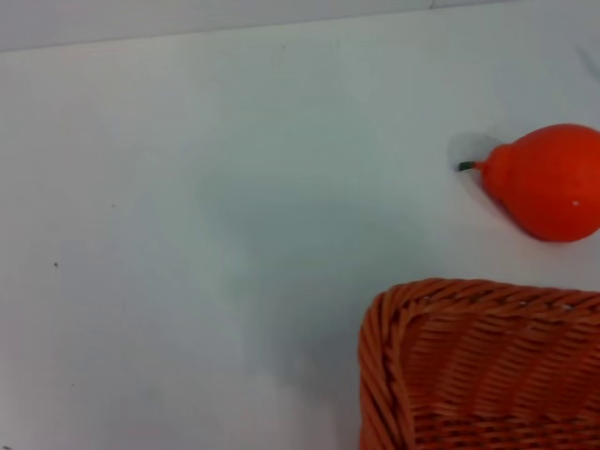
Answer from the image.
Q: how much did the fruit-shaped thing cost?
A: can't tell from the photo
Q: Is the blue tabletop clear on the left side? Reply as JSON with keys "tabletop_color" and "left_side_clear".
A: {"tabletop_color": "white, not blue", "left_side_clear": true}
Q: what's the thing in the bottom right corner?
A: a woven basket
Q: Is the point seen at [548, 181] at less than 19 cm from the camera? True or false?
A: false
